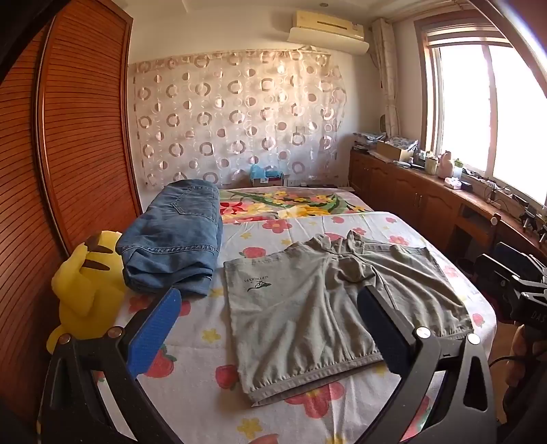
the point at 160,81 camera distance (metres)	1.46
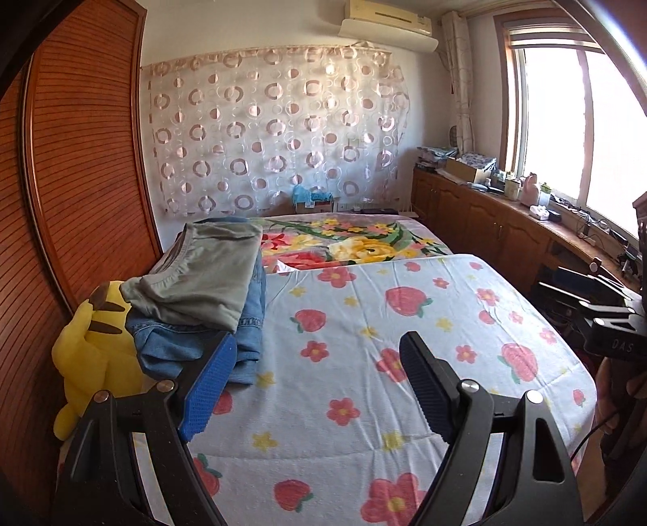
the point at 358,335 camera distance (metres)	0.33
